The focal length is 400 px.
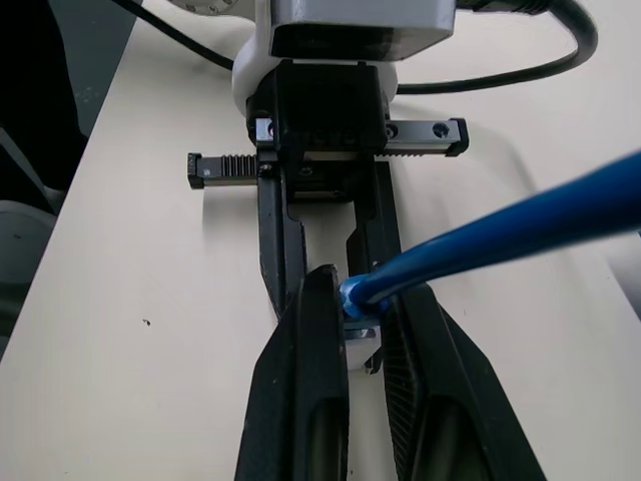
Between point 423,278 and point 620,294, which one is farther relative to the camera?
point 620,294

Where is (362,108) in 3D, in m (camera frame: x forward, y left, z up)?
(0.125, -0.015, 0.042)

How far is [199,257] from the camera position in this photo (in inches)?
6.50

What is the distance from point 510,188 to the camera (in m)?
0.199

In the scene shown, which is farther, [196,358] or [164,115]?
[164,115]

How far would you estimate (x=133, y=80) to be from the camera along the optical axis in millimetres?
210

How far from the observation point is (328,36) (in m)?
0.087

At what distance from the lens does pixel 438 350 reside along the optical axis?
2.58 inches

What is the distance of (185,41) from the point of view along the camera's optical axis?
0.201 metres

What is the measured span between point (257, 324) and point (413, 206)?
9.1 centimetres

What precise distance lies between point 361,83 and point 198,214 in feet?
0.297

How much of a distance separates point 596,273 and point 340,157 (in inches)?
5.39

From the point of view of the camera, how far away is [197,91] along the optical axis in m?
0.210

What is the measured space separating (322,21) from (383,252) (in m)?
0.074

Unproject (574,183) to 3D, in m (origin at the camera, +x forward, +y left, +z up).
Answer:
(0.039, -0.026, 0.006)

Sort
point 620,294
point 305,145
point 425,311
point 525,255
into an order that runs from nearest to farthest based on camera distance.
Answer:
point 525,255 < point 425,311 < point 305,145 < point 620,294

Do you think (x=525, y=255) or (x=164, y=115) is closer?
(x=525, y=255)

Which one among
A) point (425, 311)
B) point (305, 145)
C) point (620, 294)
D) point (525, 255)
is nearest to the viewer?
point (525, 255)

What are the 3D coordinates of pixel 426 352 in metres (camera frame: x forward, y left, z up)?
(0.065, -0.018, -0.018)

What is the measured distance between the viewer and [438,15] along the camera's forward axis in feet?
0.268

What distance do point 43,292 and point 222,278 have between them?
0.227 ft

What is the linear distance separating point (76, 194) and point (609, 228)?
0.193 m

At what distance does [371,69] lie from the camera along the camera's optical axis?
0.128 m
